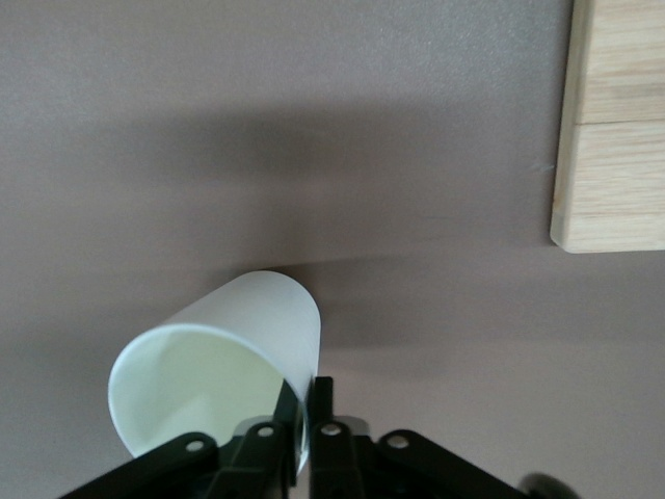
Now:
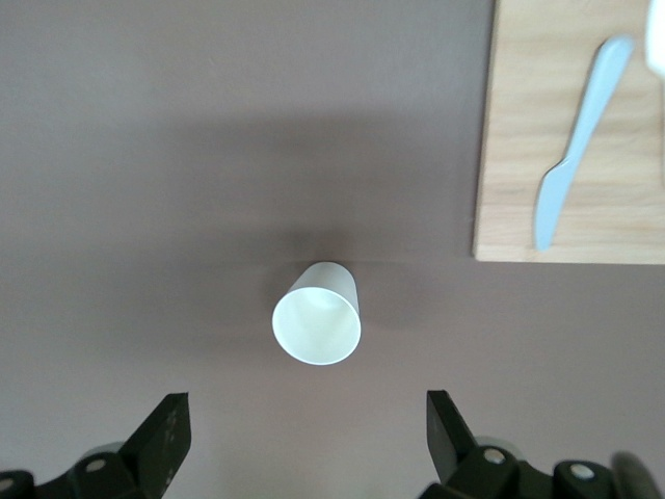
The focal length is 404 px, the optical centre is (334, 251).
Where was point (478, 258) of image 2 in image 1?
[566, 247]
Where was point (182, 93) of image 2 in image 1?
out of view
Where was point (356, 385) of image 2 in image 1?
hidden
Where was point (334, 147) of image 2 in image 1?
[244, 22]
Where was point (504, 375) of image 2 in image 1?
[608, 464]
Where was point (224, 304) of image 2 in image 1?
[89, 355]
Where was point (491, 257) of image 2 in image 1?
[597, 243]
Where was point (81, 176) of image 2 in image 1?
out of view
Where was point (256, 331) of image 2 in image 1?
hidden
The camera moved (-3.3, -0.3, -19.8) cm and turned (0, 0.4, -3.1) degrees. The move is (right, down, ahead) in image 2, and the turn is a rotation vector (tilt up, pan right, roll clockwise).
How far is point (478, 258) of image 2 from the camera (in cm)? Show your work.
Same point in image 1: (566, 247)
Lens distortion: small
With the camera's turn undone = (566, 247) rotated by (0, -0.4, 3.1) degrees = (562, 259)
Parallax in x = 562 - 478 = 84 px
Pixels from centre = 562 - 334 = 228 px
Depth = (focal length · move right - pixels from centre · move ahead) / parallax = (404 · (-3.3) - 228 · (-19.8)) / 84 = (-1333.2 - (-4514.4)) / 84 = 3181.2 / 84 = 37.9 cm
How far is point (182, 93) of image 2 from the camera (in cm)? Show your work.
Same point in image 1: out of view, so can't triangulate
Depth by eye ≈ 36.1 cm
